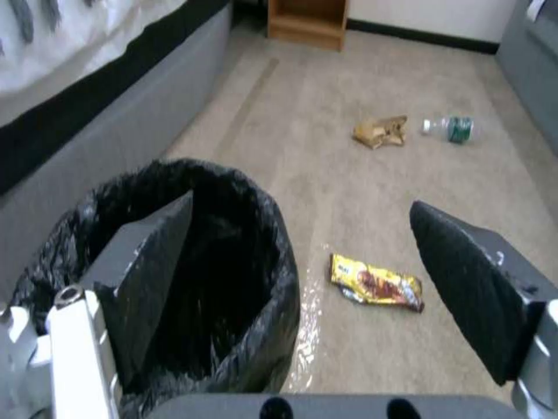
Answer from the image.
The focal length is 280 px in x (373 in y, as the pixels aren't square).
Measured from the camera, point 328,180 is 83.7 centimetres away.
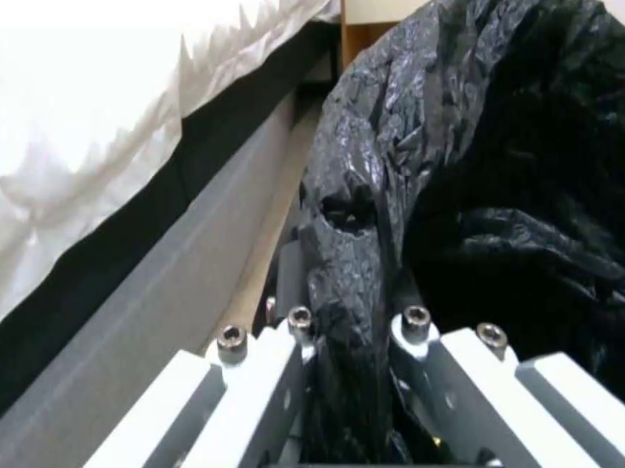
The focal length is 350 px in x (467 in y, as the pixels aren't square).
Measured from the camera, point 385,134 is 12.2 centimetres away.
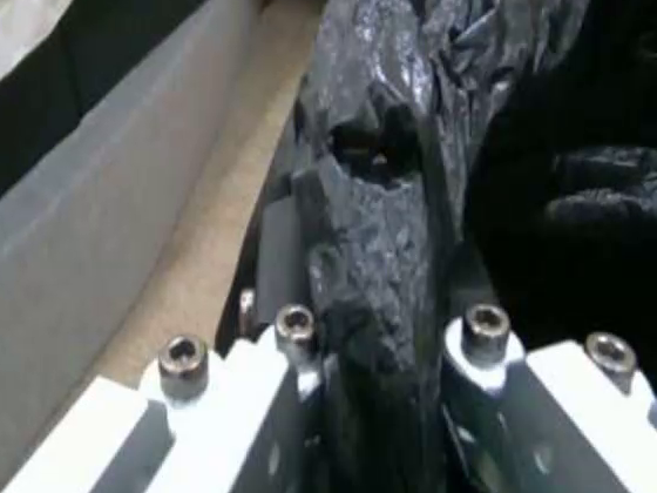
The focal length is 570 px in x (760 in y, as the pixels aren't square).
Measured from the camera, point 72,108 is 54.7 centimetres away.
